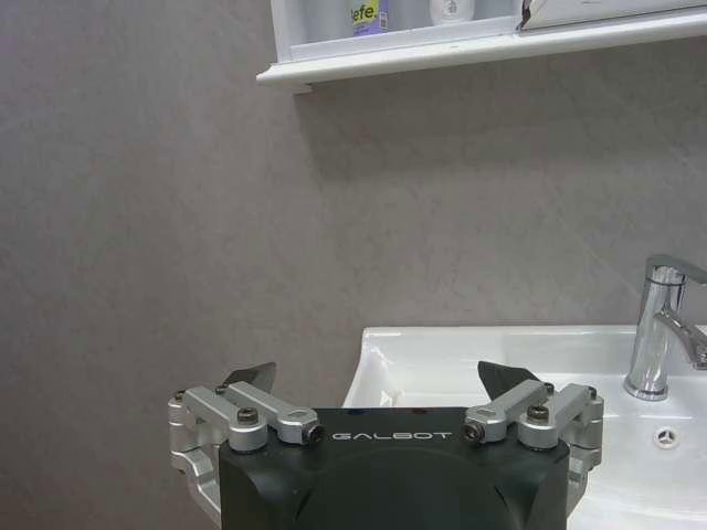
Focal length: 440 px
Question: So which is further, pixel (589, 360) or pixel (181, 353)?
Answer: Pixel (181, 353).

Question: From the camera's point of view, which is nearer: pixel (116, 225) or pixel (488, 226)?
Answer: Pixel (488, 226).

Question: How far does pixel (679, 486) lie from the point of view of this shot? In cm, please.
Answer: 52.9 cm.

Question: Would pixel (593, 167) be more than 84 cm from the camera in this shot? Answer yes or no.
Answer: No.

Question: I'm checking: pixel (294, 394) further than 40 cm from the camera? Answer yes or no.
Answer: Yes.

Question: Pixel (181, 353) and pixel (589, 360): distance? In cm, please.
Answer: 67.9 cm.

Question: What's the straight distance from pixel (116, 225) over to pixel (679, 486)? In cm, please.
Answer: 90.2 cm.

